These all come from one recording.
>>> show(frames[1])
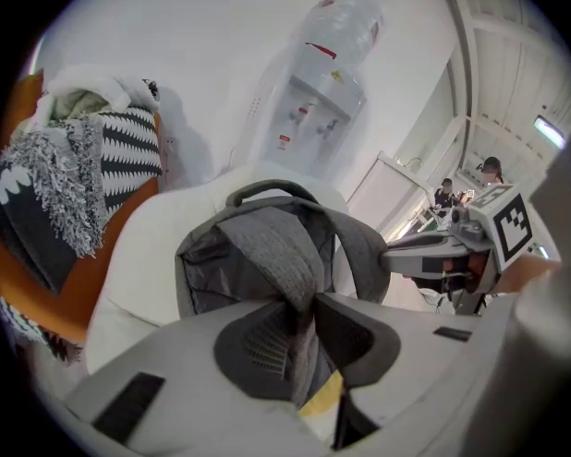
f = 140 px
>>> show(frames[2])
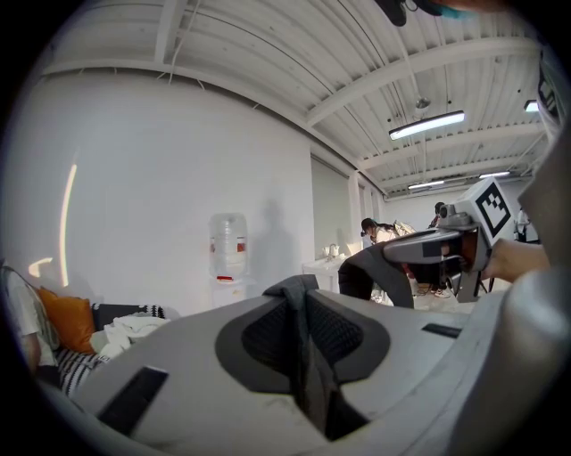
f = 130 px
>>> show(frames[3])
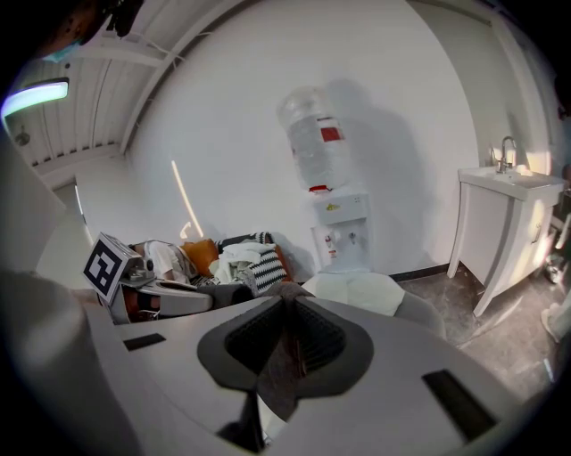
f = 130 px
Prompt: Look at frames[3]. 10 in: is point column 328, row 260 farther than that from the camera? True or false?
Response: true

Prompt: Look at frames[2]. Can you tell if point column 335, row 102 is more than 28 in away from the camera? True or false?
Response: true

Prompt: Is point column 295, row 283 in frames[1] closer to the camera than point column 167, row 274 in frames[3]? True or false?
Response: true

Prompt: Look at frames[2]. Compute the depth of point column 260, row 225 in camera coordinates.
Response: 49.0 in

